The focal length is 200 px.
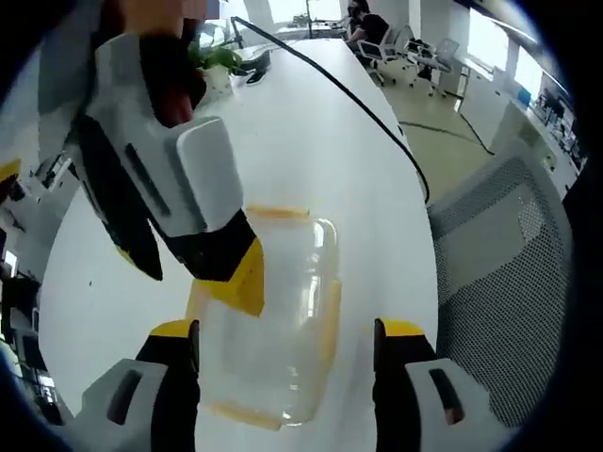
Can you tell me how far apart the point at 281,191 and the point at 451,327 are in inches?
11.95

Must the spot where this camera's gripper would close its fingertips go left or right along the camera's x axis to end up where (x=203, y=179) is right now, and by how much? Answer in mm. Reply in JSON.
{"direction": "left", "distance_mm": 21}

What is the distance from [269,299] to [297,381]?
9.9 cm

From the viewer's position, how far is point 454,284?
7.37 inches

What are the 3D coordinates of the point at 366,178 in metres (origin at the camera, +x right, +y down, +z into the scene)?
(0.106, -0.074, 0.277)

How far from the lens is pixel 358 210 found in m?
0.253

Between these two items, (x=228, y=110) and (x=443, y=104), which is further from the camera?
(x=443, y=104)

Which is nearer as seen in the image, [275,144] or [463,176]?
[275,144]

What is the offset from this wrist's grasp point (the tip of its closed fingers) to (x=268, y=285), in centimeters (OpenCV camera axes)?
(-2.9, 1.5, 9.6)

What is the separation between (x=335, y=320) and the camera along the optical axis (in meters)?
0.193

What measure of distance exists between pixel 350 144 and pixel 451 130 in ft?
7.144

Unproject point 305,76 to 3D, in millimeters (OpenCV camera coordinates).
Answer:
(33, -488, 506)

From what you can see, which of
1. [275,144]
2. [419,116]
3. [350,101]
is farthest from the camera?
[419,116]

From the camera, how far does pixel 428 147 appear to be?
53.52 inches

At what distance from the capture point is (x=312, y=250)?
0.235 meters

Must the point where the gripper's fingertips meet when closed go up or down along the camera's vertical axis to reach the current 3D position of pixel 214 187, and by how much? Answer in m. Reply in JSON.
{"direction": "up", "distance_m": 0.061}

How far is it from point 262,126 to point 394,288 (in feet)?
1.235

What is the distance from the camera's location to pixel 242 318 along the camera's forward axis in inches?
8.04

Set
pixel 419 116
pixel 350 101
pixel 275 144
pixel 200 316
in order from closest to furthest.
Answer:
pixel 200 316
pixel 275 144
pixel 350 101
pixel 419 116

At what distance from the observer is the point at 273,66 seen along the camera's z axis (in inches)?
24.32

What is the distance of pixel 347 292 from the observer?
0.675ft

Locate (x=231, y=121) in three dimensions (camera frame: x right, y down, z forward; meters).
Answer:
(-0.152, -0.255, 0.408)

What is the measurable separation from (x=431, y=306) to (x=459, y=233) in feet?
0.328

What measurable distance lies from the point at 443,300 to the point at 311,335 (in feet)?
0.586

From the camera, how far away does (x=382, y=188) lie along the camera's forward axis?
26.5cm

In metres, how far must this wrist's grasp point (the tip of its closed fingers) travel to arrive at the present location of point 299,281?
0.095

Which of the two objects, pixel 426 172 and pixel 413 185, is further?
pixel 426 172
